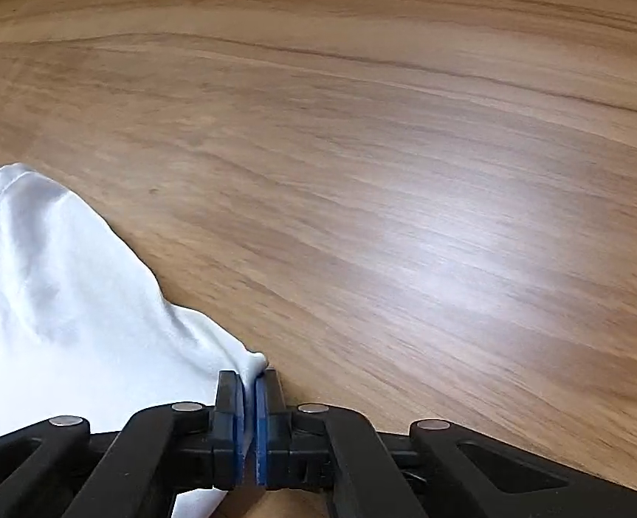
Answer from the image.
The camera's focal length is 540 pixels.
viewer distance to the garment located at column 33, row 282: 195 millimeters
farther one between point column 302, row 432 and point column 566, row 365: point column 566, row 365
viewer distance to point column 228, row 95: 228 millimeters
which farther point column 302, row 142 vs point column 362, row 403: point column 302, row 142
